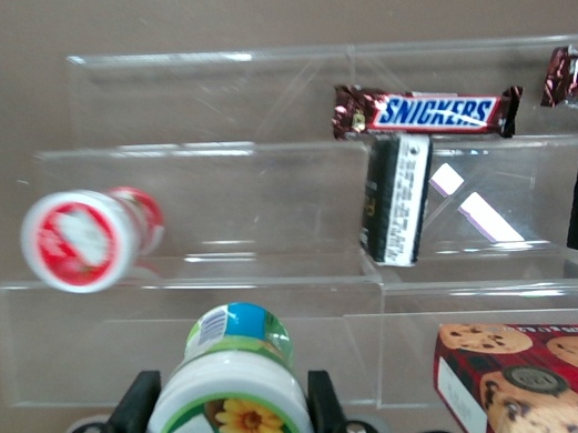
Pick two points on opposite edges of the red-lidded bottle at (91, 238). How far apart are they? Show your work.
Real size ≈ 5.4 cm
Endpoints: (88, 190), (96, 291)
Apparent size = √((96 − 88)² + (291 − 190)²) = 101 px
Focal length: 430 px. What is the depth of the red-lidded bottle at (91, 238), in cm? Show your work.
Distance = focal length × real size ÷ apparent size = 430 × 5.4 ÷ 101 = 23.0 cm
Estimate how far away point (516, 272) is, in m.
0.319
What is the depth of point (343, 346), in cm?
26.1
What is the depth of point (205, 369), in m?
0.136
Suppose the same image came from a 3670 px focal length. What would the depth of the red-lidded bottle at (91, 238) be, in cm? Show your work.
Distance = focal length × real size ÷ apparent size = 3670 × 5.4 ÷ 101 = 196.2 cm
